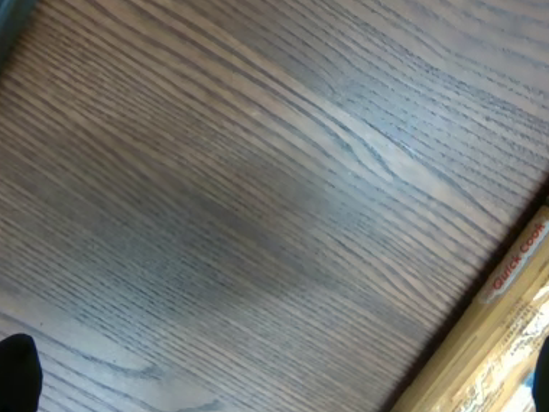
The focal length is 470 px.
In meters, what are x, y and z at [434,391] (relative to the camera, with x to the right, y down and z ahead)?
(0.079, 0.092, 0.233)

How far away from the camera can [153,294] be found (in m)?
0.239

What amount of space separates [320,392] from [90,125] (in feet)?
0.591

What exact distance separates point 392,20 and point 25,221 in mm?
203

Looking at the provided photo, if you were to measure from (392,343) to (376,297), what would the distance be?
1.08 inches

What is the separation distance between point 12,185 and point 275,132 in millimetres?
130

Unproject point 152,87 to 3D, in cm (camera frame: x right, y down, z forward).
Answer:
(-5.8, -5.6, 22.2)

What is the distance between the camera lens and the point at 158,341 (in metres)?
0.243

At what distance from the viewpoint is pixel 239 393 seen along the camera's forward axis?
0.250 meters

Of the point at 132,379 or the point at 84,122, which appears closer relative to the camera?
the point at 84,122

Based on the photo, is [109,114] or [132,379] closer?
[109,114]

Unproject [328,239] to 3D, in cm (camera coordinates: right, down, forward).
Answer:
(2.7, 1.7, 23.8)

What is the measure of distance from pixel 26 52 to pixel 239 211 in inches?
4.88

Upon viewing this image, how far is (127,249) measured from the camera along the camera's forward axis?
23.5 centimetres

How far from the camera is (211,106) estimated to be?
22.5 centimetres

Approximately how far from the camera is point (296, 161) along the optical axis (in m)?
0.231

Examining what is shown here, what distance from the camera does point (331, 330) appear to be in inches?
9.70

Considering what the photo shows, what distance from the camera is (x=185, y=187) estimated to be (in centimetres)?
23.1

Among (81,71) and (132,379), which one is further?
(132,379)

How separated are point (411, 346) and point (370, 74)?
0.469 feet

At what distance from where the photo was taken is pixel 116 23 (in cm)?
21.7
